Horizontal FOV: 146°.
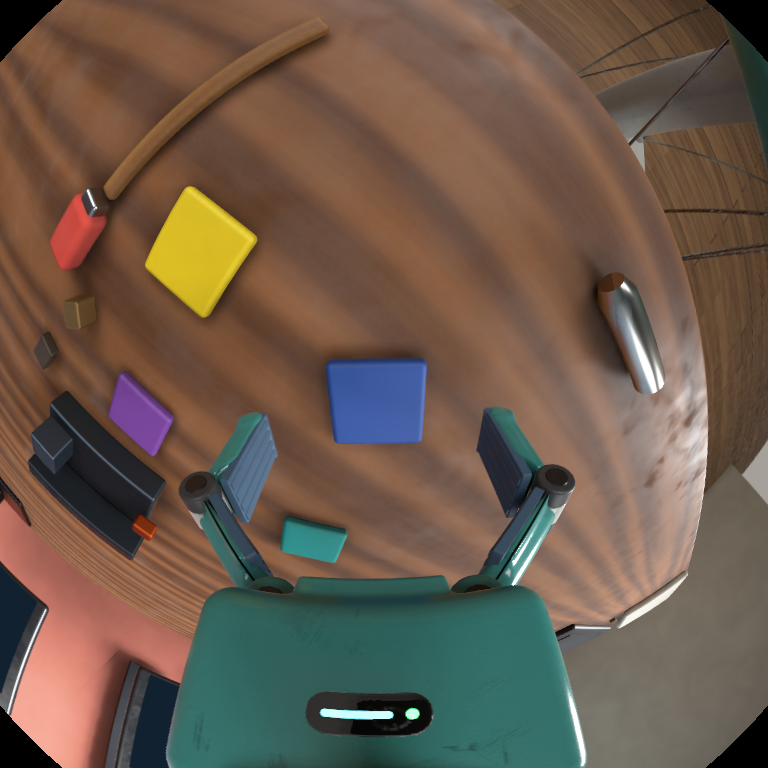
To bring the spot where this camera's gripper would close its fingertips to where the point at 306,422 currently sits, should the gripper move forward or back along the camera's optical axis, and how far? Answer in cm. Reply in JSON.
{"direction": "forward", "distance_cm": 2.7}

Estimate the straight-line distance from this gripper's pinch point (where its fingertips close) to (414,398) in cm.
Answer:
2.7

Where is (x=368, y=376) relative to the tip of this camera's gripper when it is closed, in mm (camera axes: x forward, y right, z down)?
(6, -3, -25)

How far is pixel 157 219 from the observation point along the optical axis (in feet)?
0.347

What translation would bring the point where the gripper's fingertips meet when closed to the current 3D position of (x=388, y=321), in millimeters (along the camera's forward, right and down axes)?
(2, 6, -51)

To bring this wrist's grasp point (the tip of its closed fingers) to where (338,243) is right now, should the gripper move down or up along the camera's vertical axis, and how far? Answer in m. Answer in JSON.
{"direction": "up", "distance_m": 0.083}

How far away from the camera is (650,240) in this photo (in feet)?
0.366

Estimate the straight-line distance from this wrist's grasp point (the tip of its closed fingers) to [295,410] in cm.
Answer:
5.0

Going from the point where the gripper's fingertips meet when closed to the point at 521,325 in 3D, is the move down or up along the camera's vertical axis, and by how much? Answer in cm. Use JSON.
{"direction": "up", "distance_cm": 5.1}

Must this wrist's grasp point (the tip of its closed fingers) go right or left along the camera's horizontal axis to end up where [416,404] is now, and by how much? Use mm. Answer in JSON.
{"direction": "right", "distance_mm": 20}

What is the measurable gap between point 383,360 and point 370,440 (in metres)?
0.045

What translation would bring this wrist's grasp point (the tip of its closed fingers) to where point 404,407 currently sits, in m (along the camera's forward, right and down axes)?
(0.014, 0.014, -0.010)

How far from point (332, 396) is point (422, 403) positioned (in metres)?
0.044

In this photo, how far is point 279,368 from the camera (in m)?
0.146

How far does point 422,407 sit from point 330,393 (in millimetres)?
46

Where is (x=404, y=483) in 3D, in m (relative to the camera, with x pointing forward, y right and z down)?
(0.185, 0.013, 0.063)

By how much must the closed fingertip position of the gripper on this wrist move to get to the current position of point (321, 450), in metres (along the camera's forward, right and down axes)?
(0.036, -0.033, 0.017)

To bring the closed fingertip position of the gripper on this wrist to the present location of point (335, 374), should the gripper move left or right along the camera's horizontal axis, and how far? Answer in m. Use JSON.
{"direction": "left", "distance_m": 0.019}

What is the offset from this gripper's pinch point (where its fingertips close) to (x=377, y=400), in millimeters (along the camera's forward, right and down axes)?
(12, 1, -14)

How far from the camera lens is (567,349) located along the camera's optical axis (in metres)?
0.144
